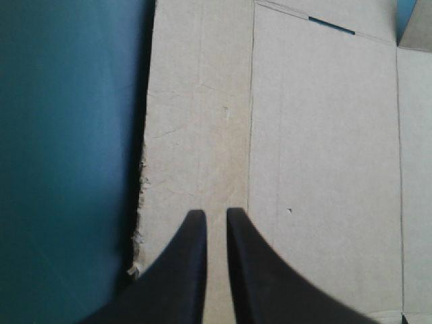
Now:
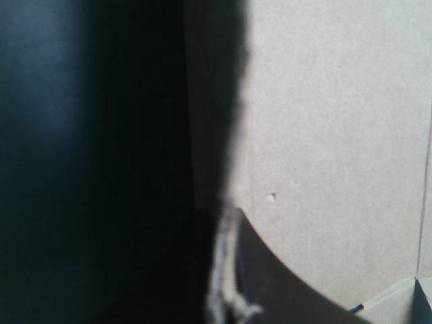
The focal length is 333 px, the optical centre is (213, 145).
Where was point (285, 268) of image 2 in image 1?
on the gripper
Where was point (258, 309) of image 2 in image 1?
on the gripper
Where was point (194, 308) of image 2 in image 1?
on the gripper
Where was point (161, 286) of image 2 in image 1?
on the gripper
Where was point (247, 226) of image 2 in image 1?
on the gripper
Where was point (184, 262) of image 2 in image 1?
on the gripper
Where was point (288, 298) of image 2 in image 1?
on the gripper
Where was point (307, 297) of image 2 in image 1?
on the gripper
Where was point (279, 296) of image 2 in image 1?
on the gripper
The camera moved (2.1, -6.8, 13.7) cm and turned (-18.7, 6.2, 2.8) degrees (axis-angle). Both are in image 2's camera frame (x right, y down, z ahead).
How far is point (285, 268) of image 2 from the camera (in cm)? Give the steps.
Same point in image 1: it moves with the camera, so can't triangulate
Depth ≈ 7.9 cm
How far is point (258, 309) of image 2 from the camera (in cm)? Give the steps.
Same point in image 1: it moves with the camera, so can't triangulate
Depth ≈ 6.2 cm
